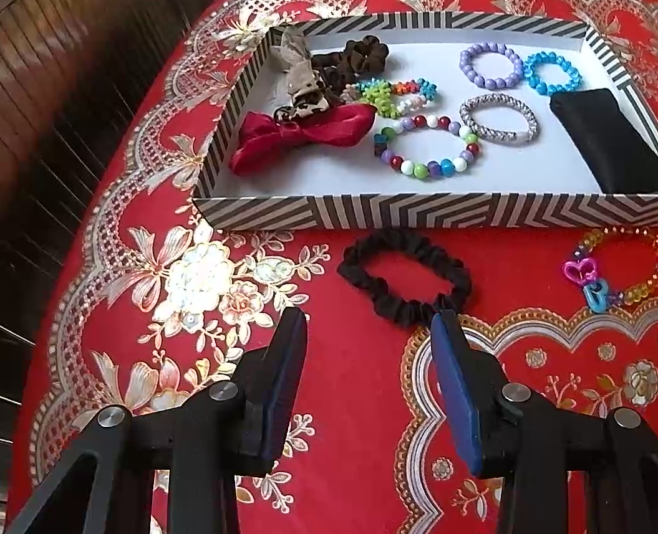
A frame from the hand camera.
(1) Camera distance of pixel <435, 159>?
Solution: The distance between the camera and pixel <435, 159> comes out to 25.4 cm.
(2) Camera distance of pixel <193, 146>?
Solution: The distance between the camera and pixel <193, 146> comes out to 31.8 cm.
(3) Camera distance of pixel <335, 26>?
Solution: The distance between the camera and pixel <335, 26> comes out to 32.4 cm.
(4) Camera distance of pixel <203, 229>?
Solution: The distance between the camera and pixel <203, 229> comes out to 27.0 cm.
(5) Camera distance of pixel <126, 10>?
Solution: The distance between the camera and pixel <126, 10> comes out to 44.7 cm.
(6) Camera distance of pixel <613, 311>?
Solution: The distance between the camera and pixel <613, 311> comes out to 18.1 cm.
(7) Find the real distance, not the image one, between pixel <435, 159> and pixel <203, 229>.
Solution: Measured in 3D, the distance from pixel <435, 159> to pixel <203, 229> is 17.3 cm.
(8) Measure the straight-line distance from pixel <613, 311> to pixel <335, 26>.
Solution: A string stretched from pixel <613, 311> to pixel <335, 26> would measure 34.2 cm.
